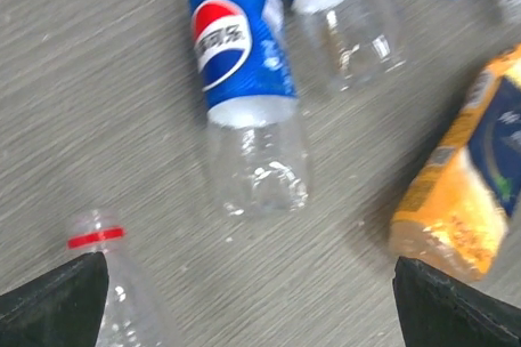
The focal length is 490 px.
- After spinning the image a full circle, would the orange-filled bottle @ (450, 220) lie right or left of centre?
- right
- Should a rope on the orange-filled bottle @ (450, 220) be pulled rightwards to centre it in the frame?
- no
